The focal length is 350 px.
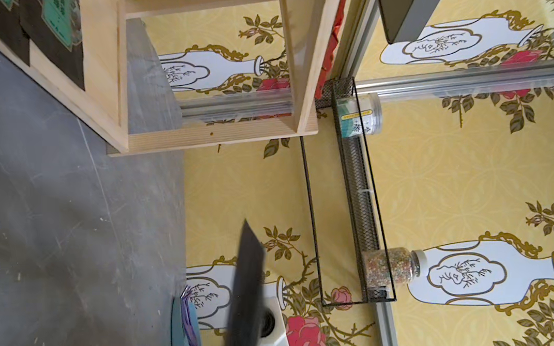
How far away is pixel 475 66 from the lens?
90.7cm

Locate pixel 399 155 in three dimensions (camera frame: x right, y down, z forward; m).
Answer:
(0.287, -0.036, 0.866)

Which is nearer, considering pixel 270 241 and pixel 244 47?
pixel 244 47

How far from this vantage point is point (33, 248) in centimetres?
22.3

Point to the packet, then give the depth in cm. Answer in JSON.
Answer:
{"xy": [52, 4], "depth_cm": 23.9}

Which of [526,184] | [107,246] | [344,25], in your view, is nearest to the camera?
[107,246]

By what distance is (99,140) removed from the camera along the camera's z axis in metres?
0.348

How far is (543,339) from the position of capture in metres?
0.737

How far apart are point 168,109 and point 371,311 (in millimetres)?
572

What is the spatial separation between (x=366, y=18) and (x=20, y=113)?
0.582m

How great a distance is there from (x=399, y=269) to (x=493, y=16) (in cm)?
51.4

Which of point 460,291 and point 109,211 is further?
point 460,291

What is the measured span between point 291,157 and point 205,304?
37.8cm

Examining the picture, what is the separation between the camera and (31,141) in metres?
0.236

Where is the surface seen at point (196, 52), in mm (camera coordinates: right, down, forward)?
(-167, -228, 707)

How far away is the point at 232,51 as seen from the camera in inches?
28.66

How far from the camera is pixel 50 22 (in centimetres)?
23.6

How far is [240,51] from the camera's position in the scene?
732mm
